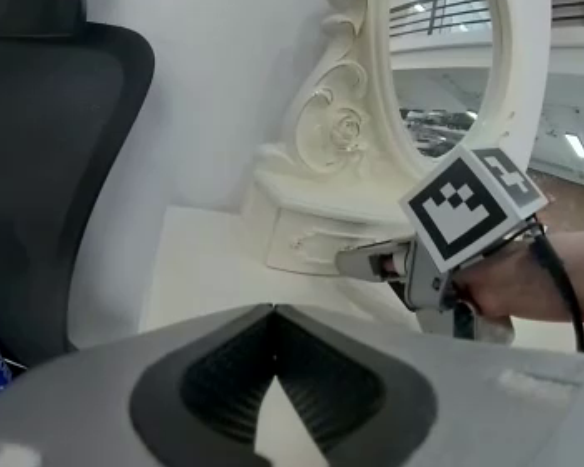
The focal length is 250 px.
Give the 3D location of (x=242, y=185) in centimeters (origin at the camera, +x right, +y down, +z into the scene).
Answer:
(-8.9, -8.5, 43.7)

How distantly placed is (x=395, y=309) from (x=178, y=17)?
52.5 centimetres

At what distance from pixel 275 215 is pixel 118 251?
0.319 metres

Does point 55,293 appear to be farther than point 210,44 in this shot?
No

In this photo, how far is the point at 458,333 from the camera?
0.181m

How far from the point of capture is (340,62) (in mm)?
320

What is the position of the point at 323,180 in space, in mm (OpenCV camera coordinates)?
(53, -86, 405)

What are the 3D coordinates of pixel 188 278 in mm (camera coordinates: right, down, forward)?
(-102, 48, 244)

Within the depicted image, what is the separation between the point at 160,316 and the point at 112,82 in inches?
10.55

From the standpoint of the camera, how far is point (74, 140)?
216mm

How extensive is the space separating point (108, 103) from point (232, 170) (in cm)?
22.9

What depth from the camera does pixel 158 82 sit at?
31.7 cm

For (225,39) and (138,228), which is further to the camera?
(138,228)

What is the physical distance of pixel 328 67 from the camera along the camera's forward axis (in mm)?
321

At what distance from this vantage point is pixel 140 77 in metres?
0.228

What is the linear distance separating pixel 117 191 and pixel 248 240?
24.6 cm

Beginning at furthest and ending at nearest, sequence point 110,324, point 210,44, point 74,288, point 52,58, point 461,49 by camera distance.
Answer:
point 461,49, point 110,324, point 74,288, point 210,44, point 52,58

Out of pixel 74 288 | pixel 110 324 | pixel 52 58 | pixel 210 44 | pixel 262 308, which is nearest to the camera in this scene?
pixel 262 308

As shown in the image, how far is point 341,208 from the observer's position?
297 millimetres

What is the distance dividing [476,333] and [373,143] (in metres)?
0.335

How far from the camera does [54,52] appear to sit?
17.9 cm

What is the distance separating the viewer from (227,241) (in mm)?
336
